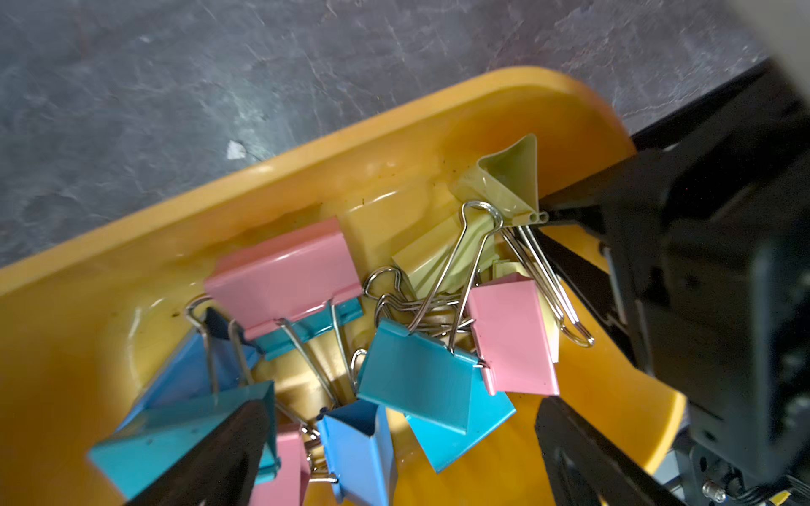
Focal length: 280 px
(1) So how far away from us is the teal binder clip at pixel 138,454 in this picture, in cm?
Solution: 9.5 cm
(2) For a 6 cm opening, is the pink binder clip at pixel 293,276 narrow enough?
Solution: Yes
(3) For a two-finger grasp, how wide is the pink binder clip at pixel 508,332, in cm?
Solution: 3.2 cm
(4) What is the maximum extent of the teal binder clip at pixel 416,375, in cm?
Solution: 5.0 cm
